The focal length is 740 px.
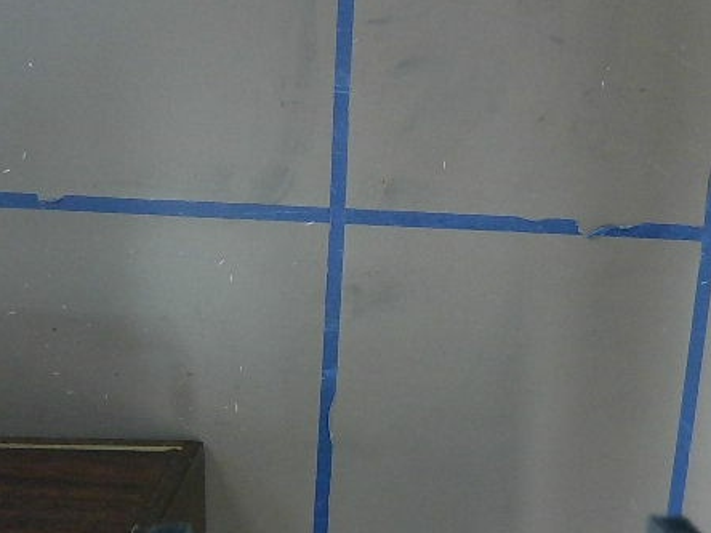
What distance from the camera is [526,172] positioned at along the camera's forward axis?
1.529 ft

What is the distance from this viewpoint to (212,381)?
1.596 ft

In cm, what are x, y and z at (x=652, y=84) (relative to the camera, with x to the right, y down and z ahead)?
(18.3, -11.3, 45.8)

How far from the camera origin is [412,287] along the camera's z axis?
47.7 cm

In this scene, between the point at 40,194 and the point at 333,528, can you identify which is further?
the point at 333,528

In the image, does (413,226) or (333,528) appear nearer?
(413,226)

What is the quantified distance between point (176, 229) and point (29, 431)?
0.17 meters

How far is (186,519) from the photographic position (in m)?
0.45

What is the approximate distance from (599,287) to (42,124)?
366 mm

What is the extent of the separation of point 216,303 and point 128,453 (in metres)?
0.11

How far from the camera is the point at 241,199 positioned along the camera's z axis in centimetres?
46.9

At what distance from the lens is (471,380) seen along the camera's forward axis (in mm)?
486

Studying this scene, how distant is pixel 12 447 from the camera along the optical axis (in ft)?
1.56

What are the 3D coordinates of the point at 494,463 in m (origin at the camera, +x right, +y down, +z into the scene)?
(0.092, 0.131, 0.494)

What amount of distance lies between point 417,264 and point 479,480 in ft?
0.50

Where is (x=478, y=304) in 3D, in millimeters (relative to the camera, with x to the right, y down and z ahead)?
(79, 25, 478)

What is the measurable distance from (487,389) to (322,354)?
0.362 ft

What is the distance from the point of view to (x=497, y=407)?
0.49 metres

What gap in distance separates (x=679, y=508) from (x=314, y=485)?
0.807ft

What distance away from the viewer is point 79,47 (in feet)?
1.50

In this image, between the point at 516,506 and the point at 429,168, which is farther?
the point at 516,506
